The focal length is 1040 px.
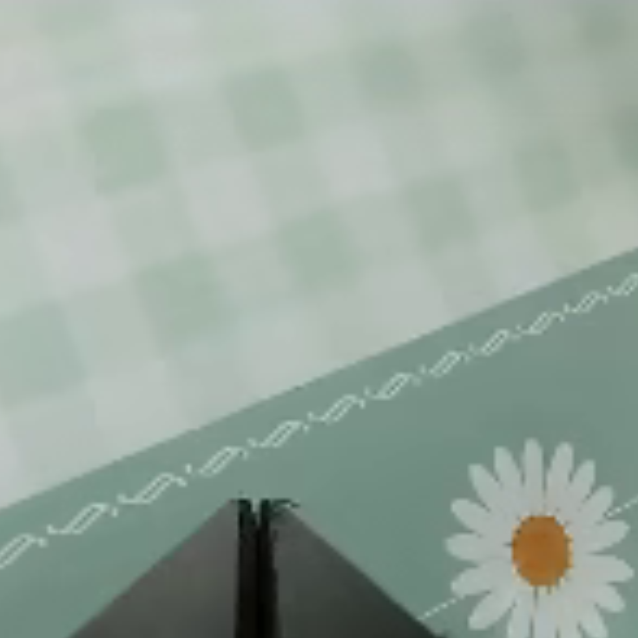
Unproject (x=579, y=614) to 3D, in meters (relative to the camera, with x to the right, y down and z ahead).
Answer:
(0.141, 0.160, 0.565)

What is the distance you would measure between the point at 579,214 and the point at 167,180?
24.7cm

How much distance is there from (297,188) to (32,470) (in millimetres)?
192

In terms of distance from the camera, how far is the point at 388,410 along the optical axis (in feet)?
1.749

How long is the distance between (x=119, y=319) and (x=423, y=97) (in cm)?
21.2

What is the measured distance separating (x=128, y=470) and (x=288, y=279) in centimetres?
12.5

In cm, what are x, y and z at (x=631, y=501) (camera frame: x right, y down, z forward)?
(17.6, 10.3, 59.3)

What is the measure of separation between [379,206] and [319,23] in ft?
0.327

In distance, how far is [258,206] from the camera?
0.519m

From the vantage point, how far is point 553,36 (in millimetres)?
621

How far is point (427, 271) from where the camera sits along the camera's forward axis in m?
0.557

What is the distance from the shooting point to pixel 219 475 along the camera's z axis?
1.599 ft

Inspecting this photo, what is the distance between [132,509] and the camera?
1.528 feet

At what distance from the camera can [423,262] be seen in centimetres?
55.7

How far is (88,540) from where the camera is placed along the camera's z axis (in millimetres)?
454

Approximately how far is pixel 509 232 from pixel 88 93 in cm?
24.0

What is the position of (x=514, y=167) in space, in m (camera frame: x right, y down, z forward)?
(0.109, -0.085, 0.593)

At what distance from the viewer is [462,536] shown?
54.0cm
